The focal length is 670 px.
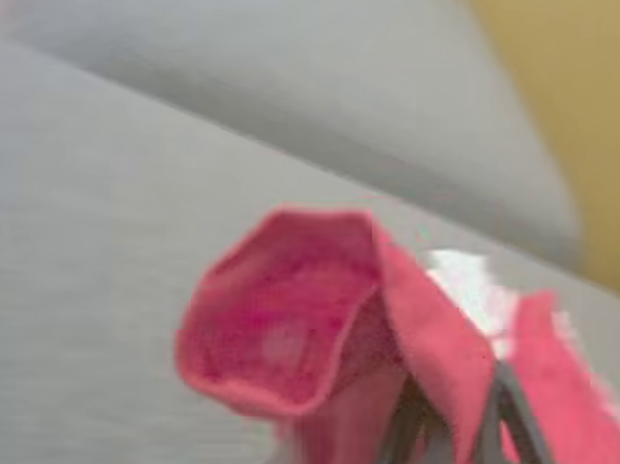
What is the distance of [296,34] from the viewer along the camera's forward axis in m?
0.622

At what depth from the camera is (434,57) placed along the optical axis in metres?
0.765

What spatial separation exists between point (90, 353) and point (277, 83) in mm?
378

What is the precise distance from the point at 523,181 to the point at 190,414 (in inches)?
21.71

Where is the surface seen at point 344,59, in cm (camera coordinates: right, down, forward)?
(3.3, -15.6, 63.8)

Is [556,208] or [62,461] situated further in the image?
[556,208]

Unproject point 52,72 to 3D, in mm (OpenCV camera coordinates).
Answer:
(-124, -76, 373)

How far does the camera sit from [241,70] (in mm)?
568

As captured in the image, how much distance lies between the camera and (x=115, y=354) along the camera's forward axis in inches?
9.63

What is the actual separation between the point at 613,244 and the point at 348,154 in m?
0.377

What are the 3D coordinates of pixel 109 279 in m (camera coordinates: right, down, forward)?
(-0.074, 0.019, 0.271)

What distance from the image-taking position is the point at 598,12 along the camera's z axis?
0.934m

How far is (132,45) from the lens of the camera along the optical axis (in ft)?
1.800

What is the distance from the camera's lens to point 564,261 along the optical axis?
733 mm

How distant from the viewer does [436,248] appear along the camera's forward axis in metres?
0.428

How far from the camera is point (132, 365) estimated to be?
24.5 cm

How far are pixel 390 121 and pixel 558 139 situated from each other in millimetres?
395

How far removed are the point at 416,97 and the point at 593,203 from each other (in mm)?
303
